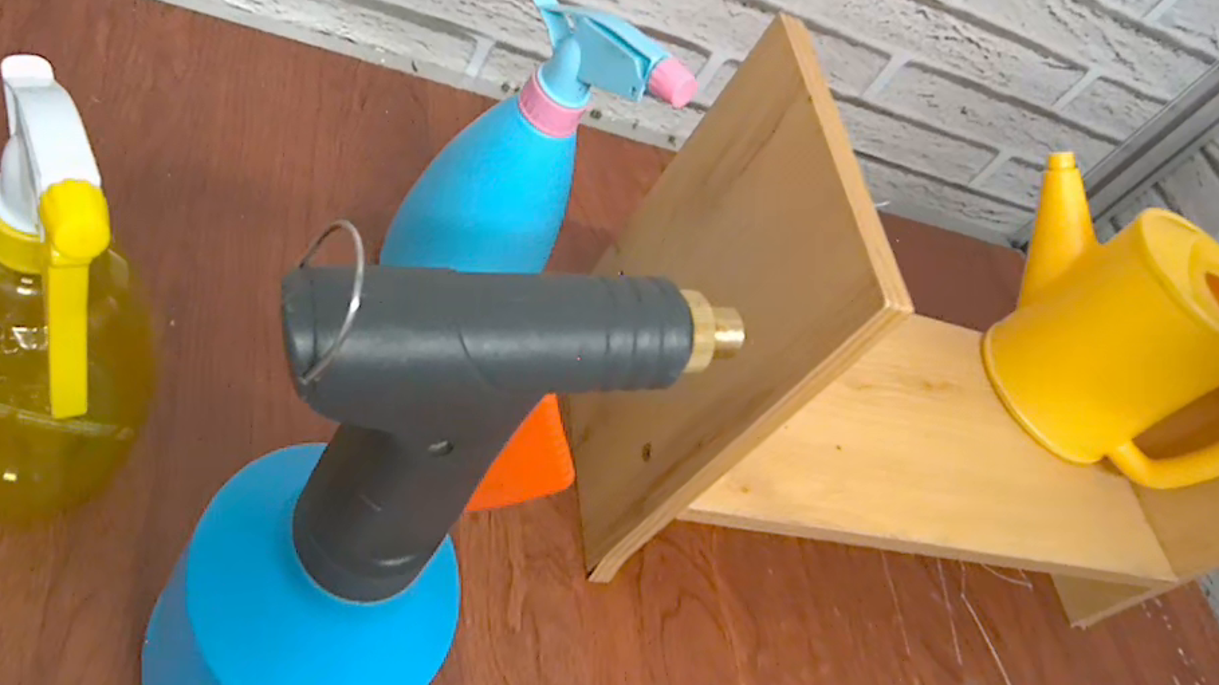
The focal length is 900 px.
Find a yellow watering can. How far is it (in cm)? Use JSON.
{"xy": [1143, 325], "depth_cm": 48.7}
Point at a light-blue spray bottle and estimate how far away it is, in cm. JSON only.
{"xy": [480, 217], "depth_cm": 43.8}
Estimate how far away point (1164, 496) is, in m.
0.534
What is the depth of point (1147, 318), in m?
0.485
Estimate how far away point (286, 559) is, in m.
0.274
